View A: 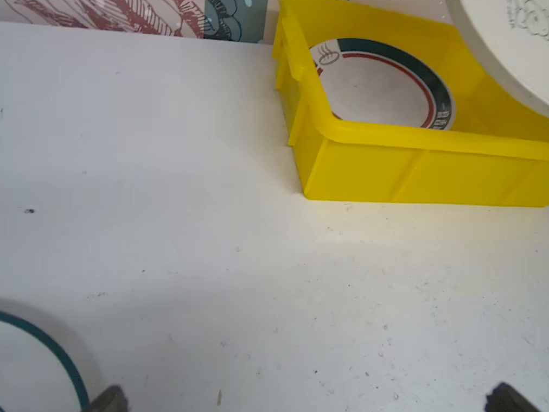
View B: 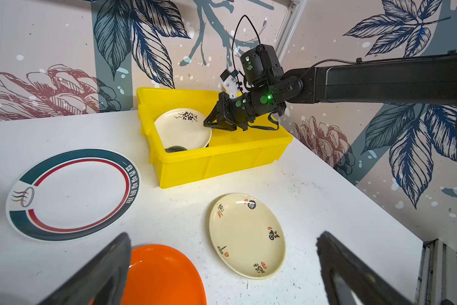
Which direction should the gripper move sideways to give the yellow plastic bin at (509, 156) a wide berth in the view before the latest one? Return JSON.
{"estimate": "left"}

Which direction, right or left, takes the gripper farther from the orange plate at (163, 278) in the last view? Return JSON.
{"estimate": "right"}

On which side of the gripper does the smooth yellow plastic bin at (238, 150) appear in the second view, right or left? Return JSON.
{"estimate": "right"}

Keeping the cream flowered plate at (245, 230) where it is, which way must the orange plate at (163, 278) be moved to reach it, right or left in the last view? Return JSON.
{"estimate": "right"}

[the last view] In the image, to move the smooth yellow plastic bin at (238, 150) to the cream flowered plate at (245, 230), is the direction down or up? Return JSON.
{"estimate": "down"}

